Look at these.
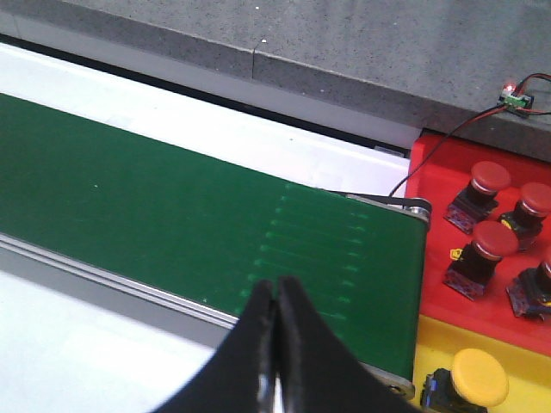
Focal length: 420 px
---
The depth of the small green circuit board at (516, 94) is 46.5 cm.
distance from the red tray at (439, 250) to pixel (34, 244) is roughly 38.0 cm
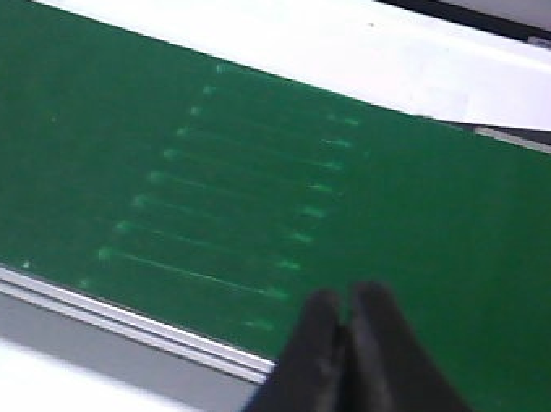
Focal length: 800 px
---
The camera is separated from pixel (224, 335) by 31.9 cm.
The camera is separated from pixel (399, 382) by 8.6 cm.
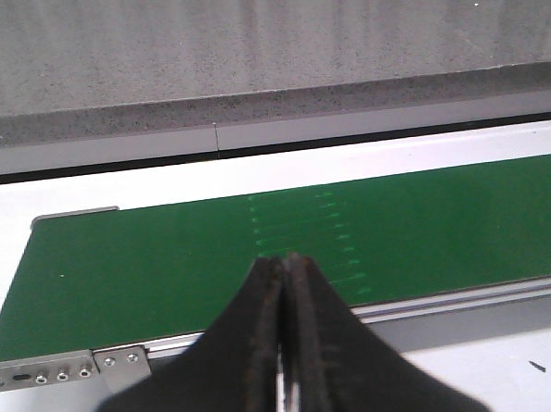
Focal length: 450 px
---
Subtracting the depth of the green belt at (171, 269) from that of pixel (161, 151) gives 22.6 cm.
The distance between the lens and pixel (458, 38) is 66.2 cm.
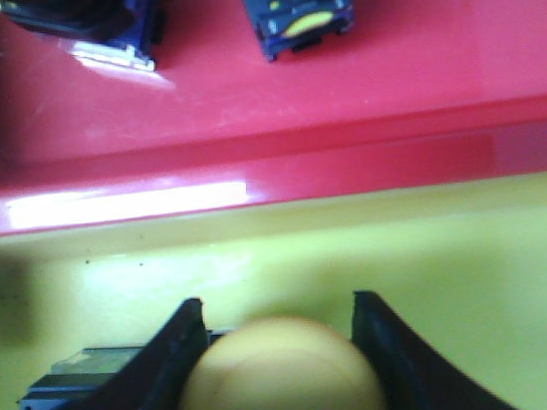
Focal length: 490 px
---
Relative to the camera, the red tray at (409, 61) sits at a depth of 16.6 cm.
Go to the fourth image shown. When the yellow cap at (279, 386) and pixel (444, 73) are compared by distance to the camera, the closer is the yellow cap at (279, 386).
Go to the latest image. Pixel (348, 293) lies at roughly 17.0 cm from the camera.
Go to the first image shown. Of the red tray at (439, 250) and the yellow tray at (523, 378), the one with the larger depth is the red tray.
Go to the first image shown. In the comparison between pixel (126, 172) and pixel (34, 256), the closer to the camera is pixel (34, 256).
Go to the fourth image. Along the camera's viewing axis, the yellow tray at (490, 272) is 16.6 cm out.
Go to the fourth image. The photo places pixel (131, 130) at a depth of 17.5 cm.
